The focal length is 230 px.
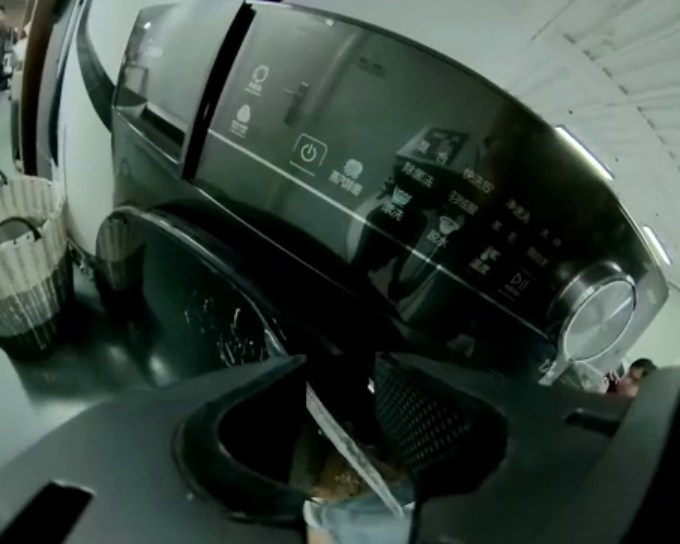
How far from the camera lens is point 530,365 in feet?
0.420

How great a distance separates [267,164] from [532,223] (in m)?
0.149

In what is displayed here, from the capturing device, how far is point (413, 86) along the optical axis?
0.083 m

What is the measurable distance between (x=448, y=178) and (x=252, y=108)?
11.7cm

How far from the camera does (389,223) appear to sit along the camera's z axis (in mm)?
114

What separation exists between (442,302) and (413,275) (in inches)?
0.95

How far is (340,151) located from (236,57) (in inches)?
3.80

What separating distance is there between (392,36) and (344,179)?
7.9cm

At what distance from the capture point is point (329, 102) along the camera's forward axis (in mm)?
97

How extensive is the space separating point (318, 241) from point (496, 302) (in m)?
0.109

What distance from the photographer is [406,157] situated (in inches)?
3.86

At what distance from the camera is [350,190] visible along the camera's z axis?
113 millimetres

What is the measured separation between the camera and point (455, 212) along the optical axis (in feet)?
0.336

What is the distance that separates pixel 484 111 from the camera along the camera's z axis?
0.260 feet

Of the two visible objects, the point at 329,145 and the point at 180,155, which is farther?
the point at 180,155

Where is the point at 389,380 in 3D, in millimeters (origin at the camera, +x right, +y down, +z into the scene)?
(20, 46, 91)

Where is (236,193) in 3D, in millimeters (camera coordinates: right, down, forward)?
(-69, -51, 136)

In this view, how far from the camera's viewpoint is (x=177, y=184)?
0.149m

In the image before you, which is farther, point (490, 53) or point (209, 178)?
point (209, 178)

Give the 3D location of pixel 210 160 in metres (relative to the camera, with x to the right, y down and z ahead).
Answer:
(-0.089, -0.075, 0.131)

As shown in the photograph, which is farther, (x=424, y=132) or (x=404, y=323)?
(x=404, y=323)
